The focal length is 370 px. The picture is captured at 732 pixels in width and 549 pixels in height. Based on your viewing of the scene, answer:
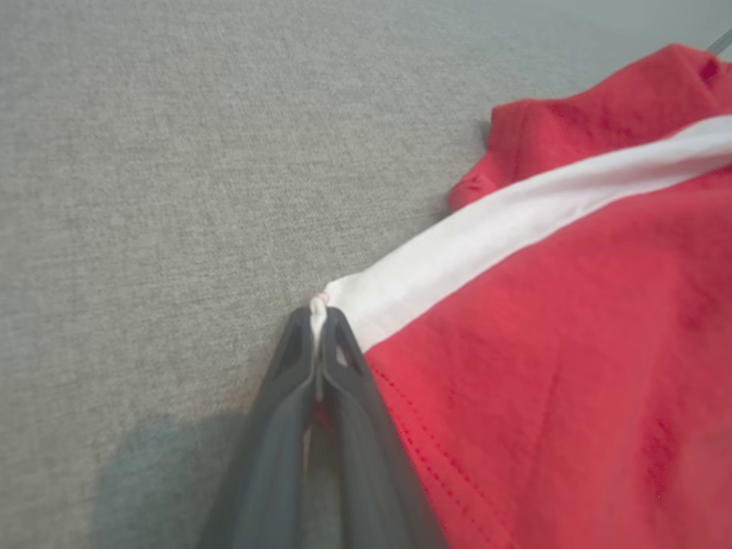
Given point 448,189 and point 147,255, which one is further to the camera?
point 448,189

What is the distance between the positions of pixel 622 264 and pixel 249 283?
11.6cm

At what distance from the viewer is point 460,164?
0.538ft

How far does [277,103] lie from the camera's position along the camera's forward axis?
0.454 ft

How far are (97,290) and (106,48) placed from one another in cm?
9.3

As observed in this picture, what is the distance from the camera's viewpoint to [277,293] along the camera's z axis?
0.10 m

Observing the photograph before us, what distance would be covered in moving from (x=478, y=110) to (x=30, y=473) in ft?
0.70

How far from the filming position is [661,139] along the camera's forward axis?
5.62 inches

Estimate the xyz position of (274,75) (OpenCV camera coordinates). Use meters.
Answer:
(-0.036, -0.078, 0.146)

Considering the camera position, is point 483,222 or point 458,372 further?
point 483,222

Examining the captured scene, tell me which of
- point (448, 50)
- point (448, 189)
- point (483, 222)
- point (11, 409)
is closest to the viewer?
point (11, 409)

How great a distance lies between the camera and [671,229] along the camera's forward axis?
0.13m

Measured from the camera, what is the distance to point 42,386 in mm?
70

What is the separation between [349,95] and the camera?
0.517 ft

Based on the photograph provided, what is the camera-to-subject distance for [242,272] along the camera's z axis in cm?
10.1

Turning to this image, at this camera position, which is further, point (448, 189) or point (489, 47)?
point (489, 47)

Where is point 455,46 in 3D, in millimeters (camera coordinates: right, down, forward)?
(51, -130, 222)

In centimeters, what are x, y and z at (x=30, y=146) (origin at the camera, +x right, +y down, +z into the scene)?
(-9.1, -3.5, 9.2)

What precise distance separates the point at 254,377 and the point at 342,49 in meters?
0.15

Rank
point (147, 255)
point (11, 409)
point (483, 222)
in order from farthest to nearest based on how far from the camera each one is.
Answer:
point (483, 222) → point (147, 255) → point (11, 409)

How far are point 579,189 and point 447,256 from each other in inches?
2.21

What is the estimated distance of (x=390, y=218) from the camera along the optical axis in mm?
133

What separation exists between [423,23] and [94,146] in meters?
0.20
